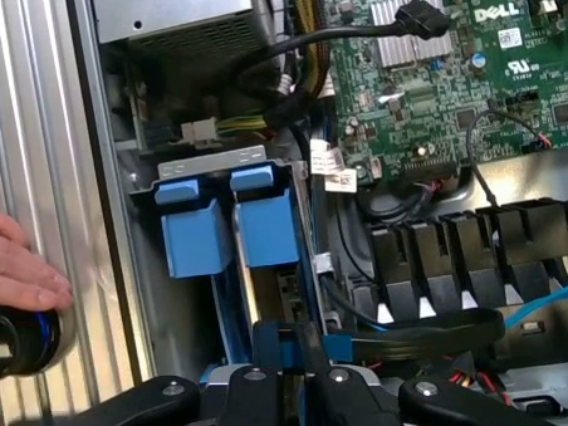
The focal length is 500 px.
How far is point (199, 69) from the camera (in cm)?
27.1
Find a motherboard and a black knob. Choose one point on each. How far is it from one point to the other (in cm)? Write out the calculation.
Motherboard: pixel (547, 47), depth ≈ 31.2 cm
Black knob: pixel (3, 342), depth ≈ 33.3 cm
Difference across the image ≈ 40.7 cm
Depth difference = 33.3 − 31.2 = 2.1 cm
Total distance = √(difference across the image² + depth difference²) = √(40.7² + 2.1²) = 40.8 cm
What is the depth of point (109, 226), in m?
0.192
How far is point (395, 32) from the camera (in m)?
0.241
